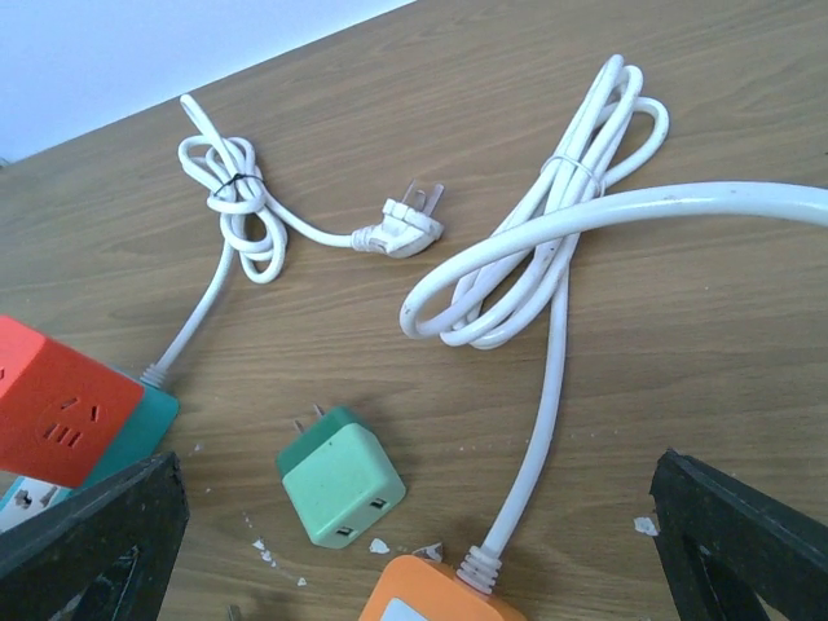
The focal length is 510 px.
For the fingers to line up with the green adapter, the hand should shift 31 millimetres left.
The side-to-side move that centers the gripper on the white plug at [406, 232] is 5 millimetres left.
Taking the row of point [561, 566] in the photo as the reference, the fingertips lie above it.
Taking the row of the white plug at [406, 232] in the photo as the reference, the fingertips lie below it.
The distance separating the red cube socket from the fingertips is 223 millimetres.
